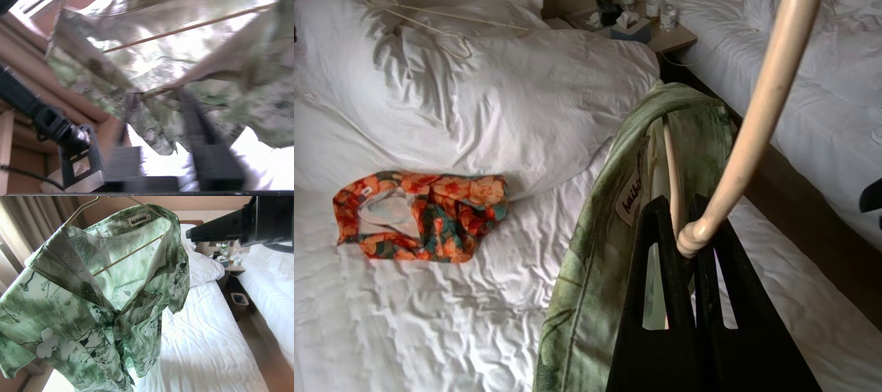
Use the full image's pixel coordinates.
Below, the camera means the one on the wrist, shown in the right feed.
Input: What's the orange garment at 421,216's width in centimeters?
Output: 22.5 cm
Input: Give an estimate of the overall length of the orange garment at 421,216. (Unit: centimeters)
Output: 44.6 cm
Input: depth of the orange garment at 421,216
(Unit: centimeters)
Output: 96.3 cm
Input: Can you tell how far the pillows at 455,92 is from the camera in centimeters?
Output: 97.9 cm
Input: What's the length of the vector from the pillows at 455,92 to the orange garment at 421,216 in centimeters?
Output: 31.6 cm
